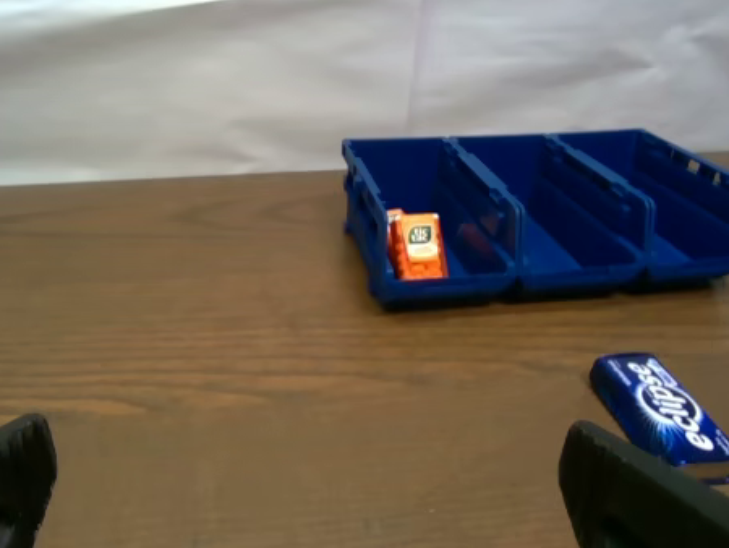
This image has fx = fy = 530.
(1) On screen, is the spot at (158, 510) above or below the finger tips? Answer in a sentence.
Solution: The spot at (158, 510) appears below the finger tips in the photo.
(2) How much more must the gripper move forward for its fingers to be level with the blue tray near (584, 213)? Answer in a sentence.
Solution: Along the gripper's pointing direction, the blue tray near (584, 213) lies ahead of the fingertips by 35.3 cm.
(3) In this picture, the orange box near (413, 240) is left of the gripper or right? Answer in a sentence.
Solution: For alignment with the orange box near (413, 240), the direction of travel is right.
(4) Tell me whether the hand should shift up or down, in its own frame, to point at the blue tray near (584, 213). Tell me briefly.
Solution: Move down.
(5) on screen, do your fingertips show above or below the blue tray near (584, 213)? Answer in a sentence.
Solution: In the shot, the fingertips are below the blue tray near (584, 213).
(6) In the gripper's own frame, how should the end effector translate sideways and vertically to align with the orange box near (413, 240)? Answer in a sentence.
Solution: It's 7.0 cm to the right and 9.3 cm down in the gripper's frame.
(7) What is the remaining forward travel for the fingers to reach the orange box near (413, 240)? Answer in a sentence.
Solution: Moving straight along its axis, the tool tip reaches the level of the orange box near (413, 240) after 29.8 cm.
